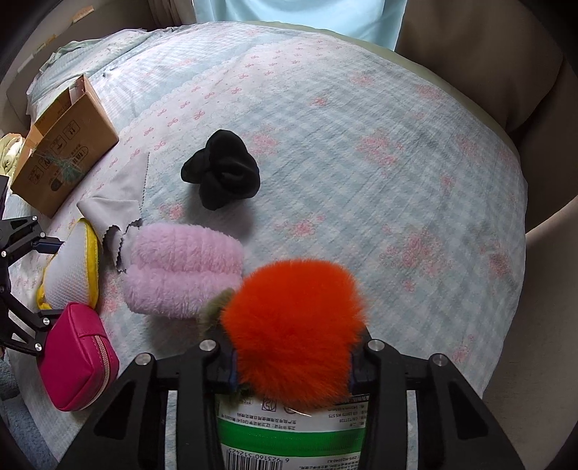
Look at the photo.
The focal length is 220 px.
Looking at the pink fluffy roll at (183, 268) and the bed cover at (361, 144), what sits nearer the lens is the pink fluffy roll.
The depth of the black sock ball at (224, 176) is 0.130 metres.
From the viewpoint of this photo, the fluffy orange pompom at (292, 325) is 0.078 metres away.
